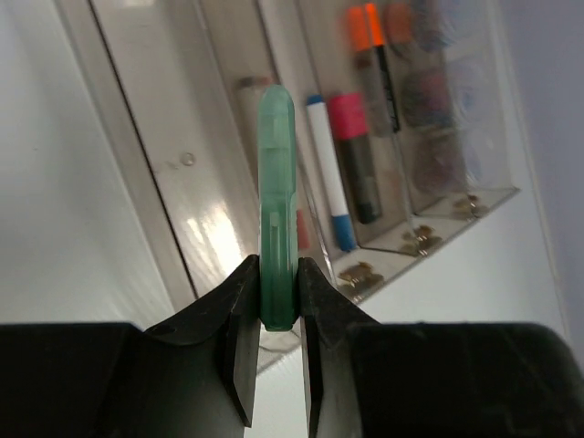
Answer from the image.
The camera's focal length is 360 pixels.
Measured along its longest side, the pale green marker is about 0.080 metres.
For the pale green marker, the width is 0.012 metres.
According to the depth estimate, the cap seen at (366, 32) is 0.279 metres from the camera.
